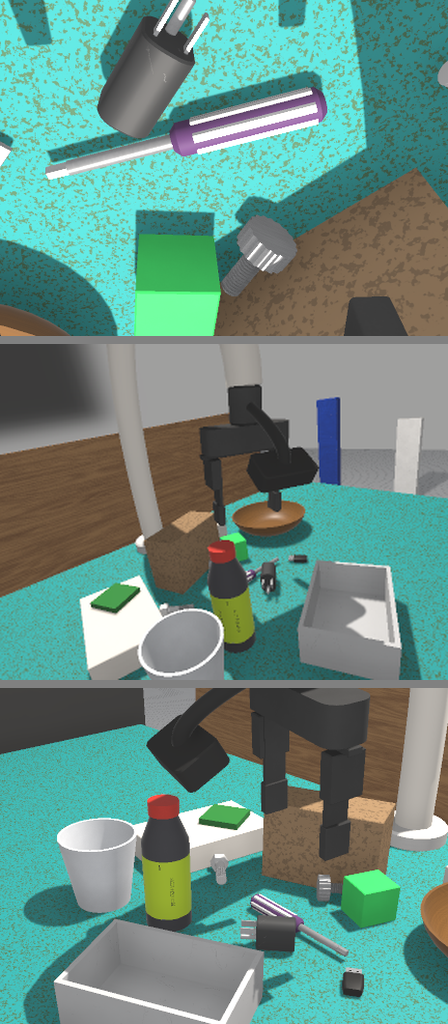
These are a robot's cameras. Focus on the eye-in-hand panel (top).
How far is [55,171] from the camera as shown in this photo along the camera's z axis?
211 mm

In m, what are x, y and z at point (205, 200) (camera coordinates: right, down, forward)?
(-0.010, 0.016, 0.243)

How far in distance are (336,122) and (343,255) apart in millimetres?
65

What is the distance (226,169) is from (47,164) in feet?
0.28

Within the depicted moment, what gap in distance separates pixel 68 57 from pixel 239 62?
0.233ft

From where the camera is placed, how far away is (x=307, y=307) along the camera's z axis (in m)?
0.23

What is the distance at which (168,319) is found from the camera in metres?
0.23

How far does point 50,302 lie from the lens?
27.2cm

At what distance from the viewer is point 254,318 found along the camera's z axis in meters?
0.24

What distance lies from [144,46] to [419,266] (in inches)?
5.68

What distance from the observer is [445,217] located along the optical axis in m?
0.21

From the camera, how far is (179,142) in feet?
0.67

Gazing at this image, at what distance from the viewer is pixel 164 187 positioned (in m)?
0.24

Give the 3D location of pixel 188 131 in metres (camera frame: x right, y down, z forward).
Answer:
(-0.015, -0.015, 0.204)

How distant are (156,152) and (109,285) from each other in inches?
3.96

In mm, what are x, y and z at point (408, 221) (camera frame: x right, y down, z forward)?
(85, 25, 224)

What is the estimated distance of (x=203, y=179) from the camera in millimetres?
235

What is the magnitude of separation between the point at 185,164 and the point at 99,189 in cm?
4.4
